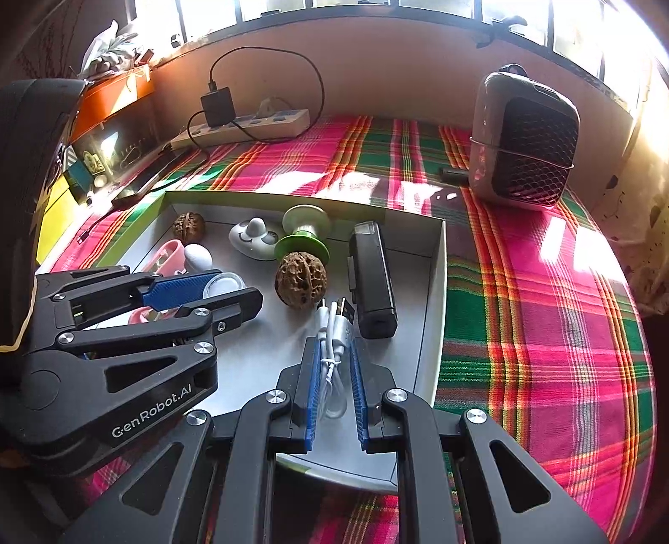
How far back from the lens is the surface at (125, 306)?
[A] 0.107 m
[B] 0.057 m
A

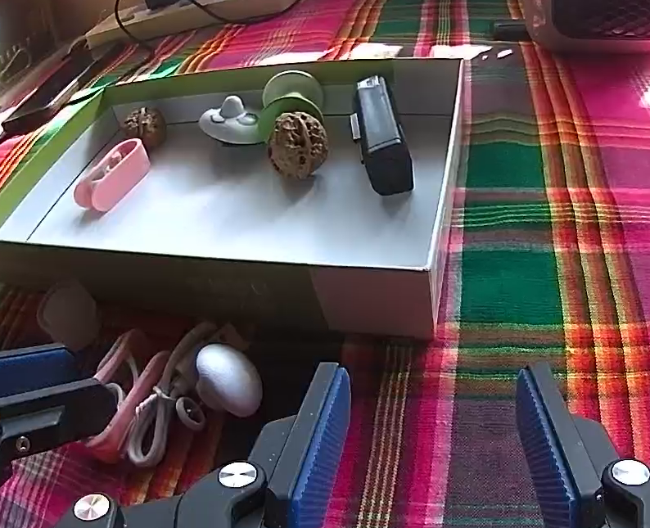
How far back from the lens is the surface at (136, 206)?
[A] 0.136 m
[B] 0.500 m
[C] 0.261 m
C

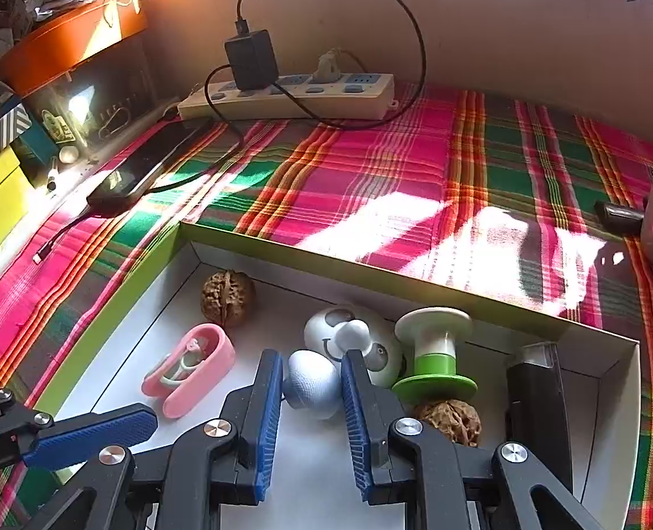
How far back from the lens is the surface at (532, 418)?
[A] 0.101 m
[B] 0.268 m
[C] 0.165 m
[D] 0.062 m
A

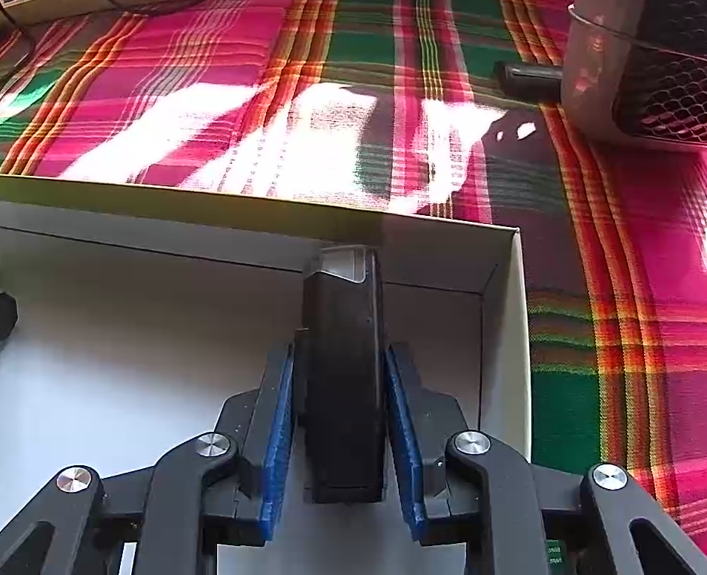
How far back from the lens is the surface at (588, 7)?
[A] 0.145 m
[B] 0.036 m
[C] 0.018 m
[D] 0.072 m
A

